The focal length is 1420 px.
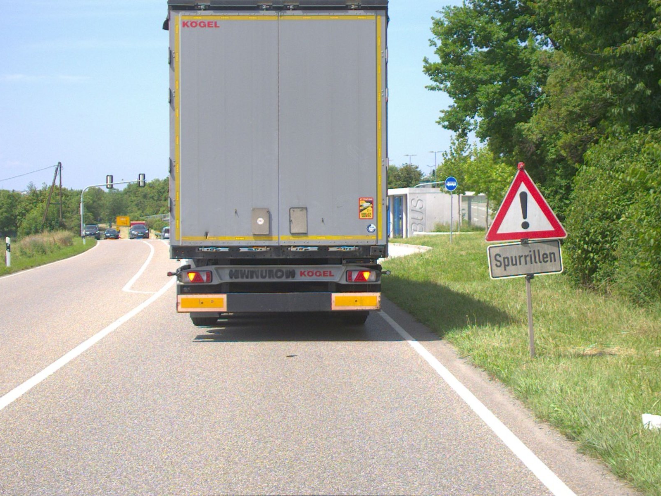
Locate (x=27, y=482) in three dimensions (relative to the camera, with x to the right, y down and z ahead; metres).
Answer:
(-1.71, 1.31, 7.97)

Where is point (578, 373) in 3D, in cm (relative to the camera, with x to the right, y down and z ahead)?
(217, 108, 1239)

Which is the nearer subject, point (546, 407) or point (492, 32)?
point (546, 407)

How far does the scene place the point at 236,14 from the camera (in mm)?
15973

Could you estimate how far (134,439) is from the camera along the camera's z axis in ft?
30.8

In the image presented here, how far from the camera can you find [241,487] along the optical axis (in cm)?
780

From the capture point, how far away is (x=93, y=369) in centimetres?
1357

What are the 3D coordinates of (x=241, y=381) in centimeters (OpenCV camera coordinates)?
(-79, 118, 1261)

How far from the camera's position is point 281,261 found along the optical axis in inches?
767

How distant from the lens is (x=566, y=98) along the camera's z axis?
126 feet

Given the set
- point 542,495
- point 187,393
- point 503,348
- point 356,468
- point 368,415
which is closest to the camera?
point 542,495

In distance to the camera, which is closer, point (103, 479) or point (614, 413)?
point (103, 479)

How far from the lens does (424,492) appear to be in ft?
25.5

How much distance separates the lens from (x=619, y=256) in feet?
75.4

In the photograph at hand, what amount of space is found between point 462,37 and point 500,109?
12.7 ft

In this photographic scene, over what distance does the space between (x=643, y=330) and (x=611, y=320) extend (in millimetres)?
1006

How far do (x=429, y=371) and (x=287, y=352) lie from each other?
207 cm

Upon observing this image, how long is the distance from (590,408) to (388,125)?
6095 millimetres

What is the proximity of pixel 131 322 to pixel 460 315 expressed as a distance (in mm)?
4530

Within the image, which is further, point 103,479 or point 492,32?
point 492,32

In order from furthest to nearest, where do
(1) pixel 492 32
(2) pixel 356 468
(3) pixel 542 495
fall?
(1) pixel 492 32
(2) pixel 356 468
(3) pixel 542 495

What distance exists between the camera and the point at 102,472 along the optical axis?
8249 mm

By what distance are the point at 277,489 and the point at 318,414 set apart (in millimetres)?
2771
